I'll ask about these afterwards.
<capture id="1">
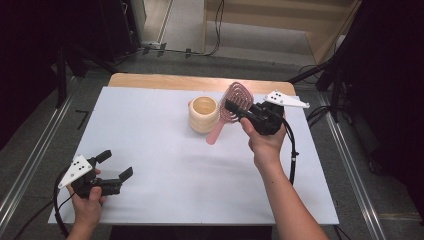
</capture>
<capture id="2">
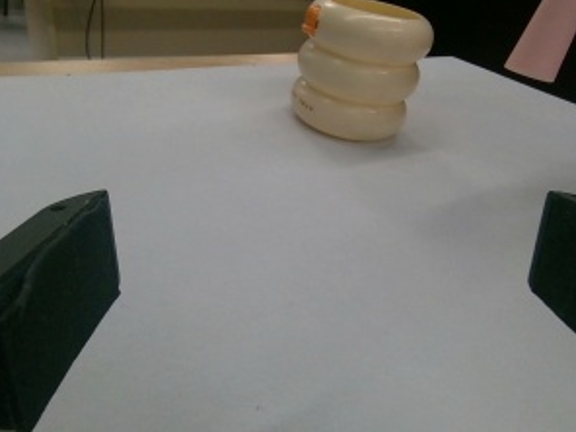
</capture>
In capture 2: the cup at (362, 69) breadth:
9.9 centimetres
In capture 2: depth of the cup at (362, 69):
32.1 centimetres
